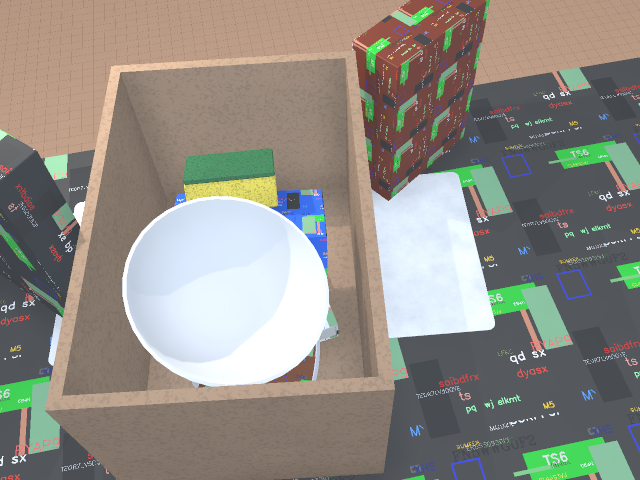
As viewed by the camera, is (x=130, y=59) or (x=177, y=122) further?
(x=130, y=59)

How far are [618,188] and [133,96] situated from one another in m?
0.615

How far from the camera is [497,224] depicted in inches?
33.24

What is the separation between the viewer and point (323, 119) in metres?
0.777

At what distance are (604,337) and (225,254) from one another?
437mm

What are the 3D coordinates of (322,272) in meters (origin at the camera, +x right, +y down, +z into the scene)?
(0.002, 0.029, 0.597)

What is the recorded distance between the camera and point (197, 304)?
0.601m

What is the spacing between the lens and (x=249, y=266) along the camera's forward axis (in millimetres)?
630

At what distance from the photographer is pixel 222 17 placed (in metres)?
2.421

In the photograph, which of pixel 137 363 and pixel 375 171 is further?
pixel 375 171

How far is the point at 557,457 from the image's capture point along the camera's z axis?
67.8cm

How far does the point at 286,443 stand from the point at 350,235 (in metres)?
0.321

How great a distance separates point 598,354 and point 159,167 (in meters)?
0.560

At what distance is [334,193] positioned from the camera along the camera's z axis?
2.882 ft

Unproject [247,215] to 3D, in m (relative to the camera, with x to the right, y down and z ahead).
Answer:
(-0.067, -0.023, 0.618)

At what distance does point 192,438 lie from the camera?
1.843 ft

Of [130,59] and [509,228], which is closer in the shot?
[509,228]
